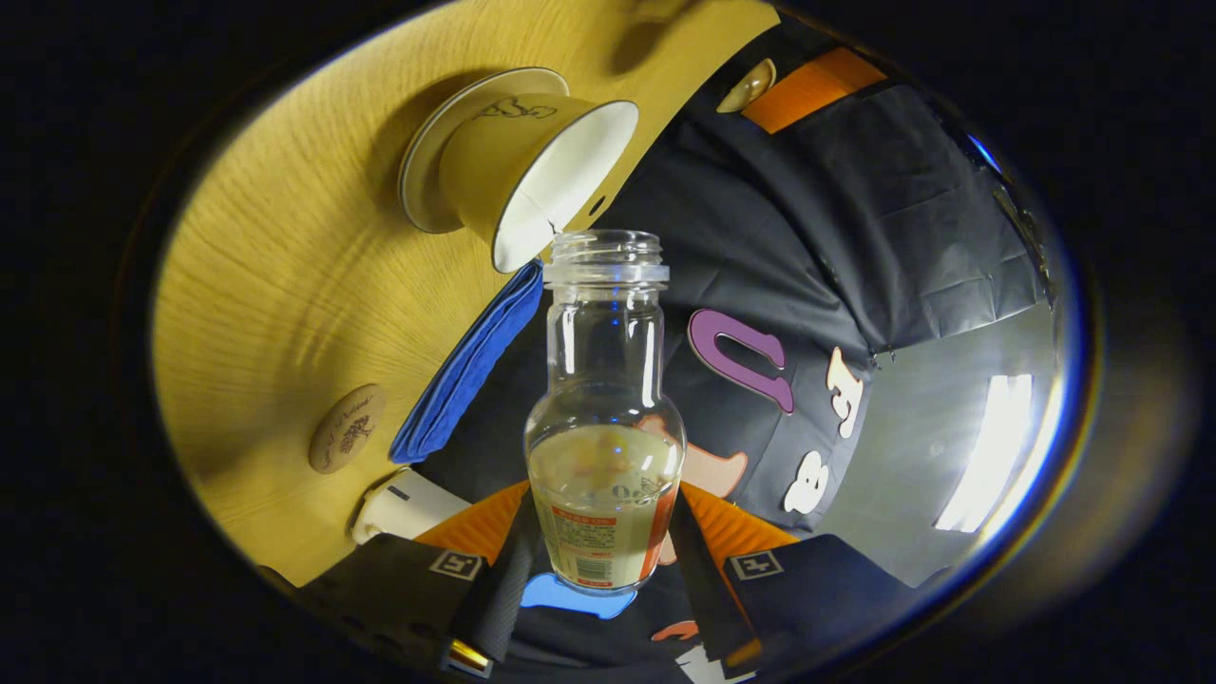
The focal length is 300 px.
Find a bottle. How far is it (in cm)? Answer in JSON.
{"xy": [605, 443], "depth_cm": 8.8}
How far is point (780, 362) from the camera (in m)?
0.768
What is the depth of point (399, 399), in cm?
25.0
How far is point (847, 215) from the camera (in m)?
0.515
